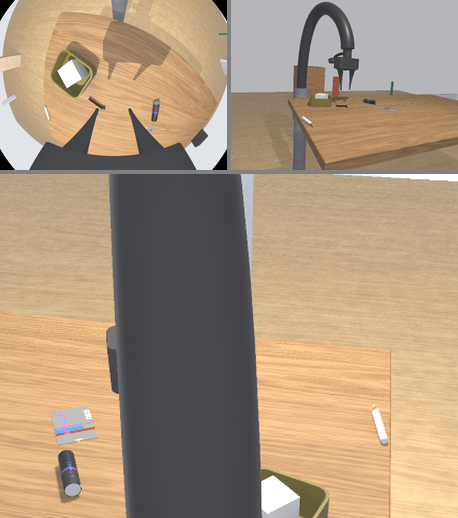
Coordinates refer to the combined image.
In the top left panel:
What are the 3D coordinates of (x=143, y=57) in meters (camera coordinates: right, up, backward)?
(0.075, 0.069, -0.187)

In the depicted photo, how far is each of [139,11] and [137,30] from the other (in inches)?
37.83

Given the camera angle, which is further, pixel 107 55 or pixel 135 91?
pixel 135 91

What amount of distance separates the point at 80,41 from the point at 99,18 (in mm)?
80

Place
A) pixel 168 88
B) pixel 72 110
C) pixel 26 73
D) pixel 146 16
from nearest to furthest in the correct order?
1. pixel 168 88
2. pixel 72 110
3. pixel 146 16
4. pixel 26 73

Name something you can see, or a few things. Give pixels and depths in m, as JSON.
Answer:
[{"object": "battery", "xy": [155, 111], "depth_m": 0.214}, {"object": "bolt", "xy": [98, 105], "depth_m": 0.224}, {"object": "block", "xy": [72, 72], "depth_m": 0.153}, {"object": "tray", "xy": [79, 84], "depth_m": 0.211}, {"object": "pen", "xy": [47, 113], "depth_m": 0.253}]

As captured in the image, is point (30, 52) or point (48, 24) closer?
point (48, 24)

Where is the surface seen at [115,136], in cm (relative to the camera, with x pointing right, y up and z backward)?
(0.8, -21.0, -28.2)

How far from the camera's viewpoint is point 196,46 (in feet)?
2.39

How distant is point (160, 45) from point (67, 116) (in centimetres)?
38.3

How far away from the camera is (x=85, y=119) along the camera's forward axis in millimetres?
256

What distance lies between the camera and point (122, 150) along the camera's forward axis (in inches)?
12.74

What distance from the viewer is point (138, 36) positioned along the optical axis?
0.17 metres

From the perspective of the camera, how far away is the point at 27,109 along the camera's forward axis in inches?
50.67

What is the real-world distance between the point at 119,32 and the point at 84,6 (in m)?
1.10

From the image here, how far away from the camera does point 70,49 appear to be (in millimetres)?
183

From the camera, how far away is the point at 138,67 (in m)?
0.20

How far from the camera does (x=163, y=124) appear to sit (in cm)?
25.9
